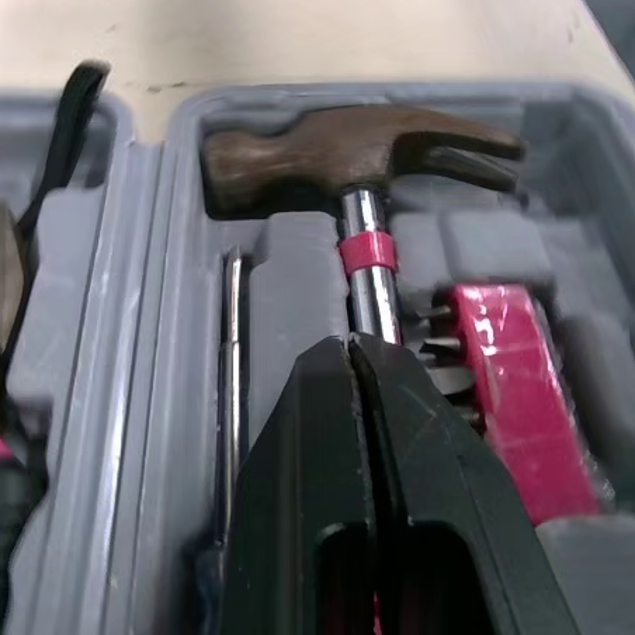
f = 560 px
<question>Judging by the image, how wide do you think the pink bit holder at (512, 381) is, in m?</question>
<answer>0.015 metres</answer>
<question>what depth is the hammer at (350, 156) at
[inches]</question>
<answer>5.0 inches</answer>
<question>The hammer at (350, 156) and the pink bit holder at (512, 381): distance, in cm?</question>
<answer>6.2 centimetres</answer>
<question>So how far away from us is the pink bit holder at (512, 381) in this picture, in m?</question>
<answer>0.097 metres</answer>
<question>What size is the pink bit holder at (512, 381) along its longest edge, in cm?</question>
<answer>4.4 centimetres</answer>
